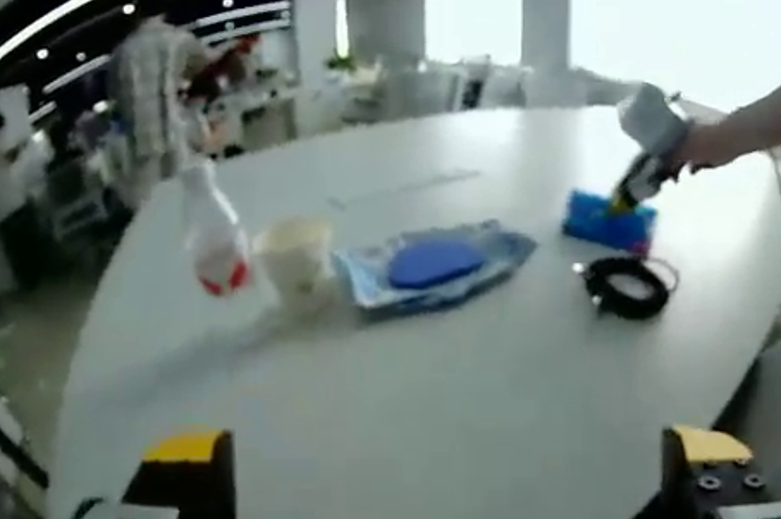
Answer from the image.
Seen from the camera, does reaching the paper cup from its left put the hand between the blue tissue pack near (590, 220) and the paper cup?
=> no
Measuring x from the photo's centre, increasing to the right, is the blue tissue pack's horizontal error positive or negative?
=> positive
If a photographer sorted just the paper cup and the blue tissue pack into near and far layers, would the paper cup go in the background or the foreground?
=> the foreground
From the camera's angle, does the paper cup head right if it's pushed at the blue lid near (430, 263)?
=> yes
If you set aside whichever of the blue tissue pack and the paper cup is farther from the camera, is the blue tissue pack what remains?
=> no
